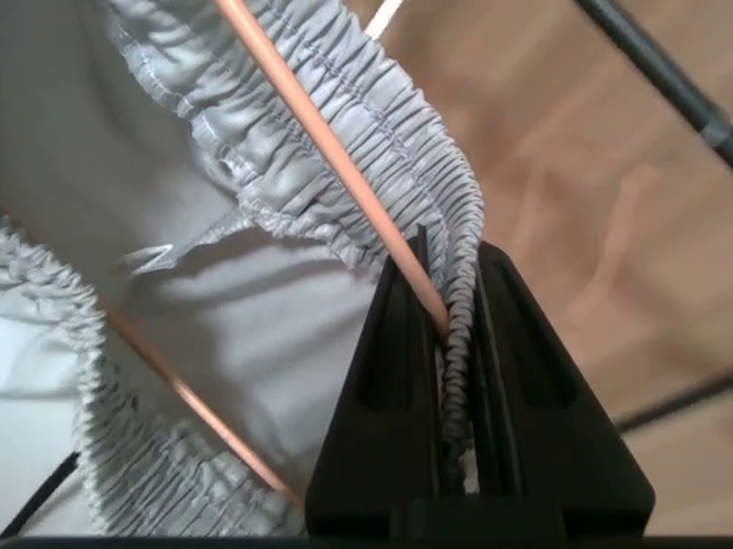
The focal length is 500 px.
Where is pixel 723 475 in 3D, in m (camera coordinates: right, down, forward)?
(0.614, 0.346, 0.787)

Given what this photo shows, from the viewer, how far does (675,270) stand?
0.67m

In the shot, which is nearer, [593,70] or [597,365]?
[593,70]

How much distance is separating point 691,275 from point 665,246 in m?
0.06

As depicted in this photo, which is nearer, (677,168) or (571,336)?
(677,168)

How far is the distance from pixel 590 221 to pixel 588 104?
0.17 m

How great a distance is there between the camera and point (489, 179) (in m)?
0.75

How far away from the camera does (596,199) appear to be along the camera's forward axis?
2.217ft

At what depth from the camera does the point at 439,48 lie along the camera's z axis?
0.69 m

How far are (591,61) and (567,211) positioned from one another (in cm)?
20.7

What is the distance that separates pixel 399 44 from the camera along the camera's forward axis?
71.6 centimetres

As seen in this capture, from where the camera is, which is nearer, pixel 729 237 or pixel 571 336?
pixel 729 237

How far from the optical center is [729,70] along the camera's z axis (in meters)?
0.52

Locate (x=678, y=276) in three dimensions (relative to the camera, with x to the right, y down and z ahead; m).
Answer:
(0.450, 0.003, 0.669)

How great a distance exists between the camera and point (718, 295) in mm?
652

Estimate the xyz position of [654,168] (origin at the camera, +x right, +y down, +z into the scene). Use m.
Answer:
(0.380, -0.140, 0.617)

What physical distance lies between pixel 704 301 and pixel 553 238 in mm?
231

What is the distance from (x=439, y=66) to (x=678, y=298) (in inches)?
19.16

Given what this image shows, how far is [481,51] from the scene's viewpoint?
661mm

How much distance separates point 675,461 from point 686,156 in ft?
1.82

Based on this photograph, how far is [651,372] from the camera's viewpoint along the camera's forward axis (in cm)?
76.5
